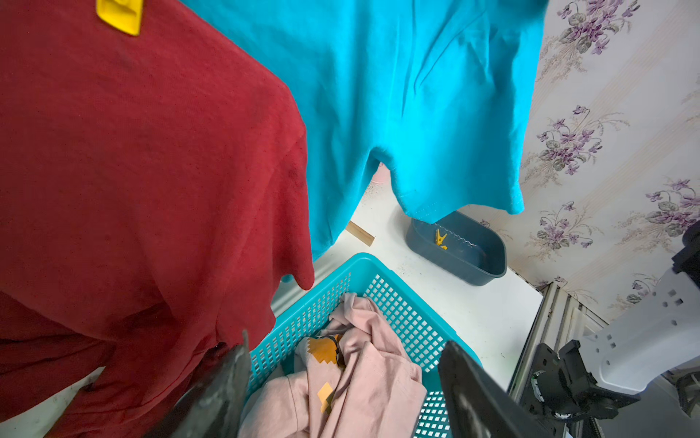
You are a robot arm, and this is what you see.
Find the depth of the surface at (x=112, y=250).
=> From where the picture was taken, the surface at (x=112, y=250) is about 0.178 m away.
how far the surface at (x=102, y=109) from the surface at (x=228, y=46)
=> The estimated distance from the surface at (x=228, y=46) to the surface at (x=102, y=109) is 0.070 m.
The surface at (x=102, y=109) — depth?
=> The surface at (x=102, y=109) appears at a camera distance of 0.124 m.
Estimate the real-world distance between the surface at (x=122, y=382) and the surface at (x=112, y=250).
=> The distance of the surface at (x=122, y=382) from the surface at (x=112, y=250) is about 0.255 m.
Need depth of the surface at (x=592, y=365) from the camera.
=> The surface at (x=592, y=365) appears at a camera distance of 0.360 m.
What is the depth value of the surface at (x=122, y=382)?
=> Judging by eye, the surface at (x=122, y=382) is 0.317 m from the camera.
